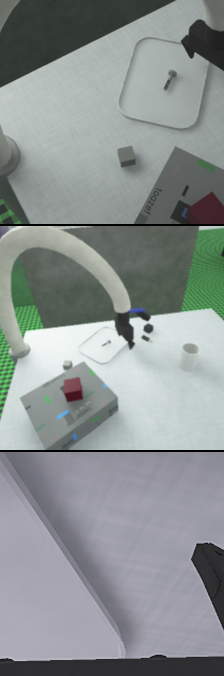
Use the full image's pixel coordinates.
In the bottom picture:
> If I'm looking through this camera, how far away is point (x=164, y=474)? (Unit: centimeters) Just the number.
15.7
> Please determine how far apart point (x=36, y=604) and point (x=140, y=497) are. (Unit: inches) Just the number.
3.2
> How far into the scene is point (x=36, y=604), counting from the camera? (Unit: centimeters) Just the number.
19.0
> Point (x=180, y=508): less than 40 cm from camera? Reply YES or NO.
YES.
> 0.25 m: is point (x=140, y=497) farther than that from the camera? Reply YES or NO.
NO.
